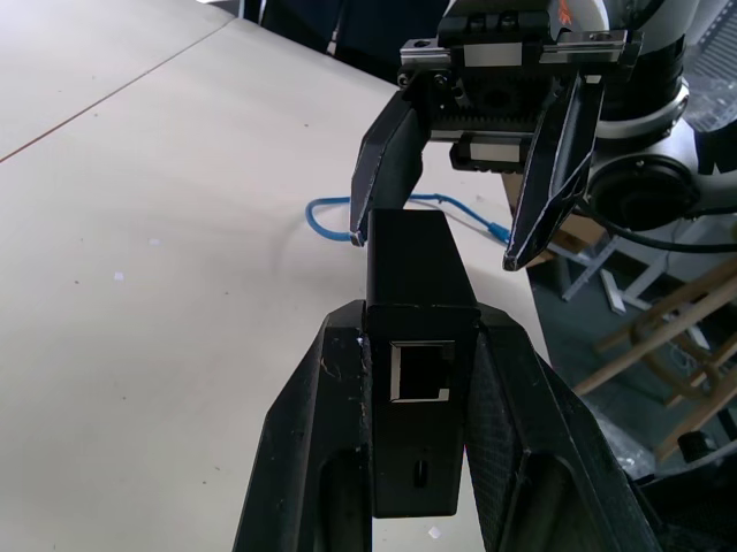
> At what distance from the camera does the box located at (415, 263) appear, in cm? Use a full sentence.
In this image, the depth of the box located at (415, 263) is roughly 9.2 centimeters.
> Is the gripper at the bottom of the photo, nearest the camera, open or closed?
Closed around a black object.
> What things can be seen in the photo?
A black box-shaped object with a square port, two black robot grippers, a blue cable, a white table, and some wooden legs on the right.
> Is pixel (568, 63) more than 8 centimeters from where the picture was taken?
Yes
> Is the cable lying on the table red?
No, it's blue.
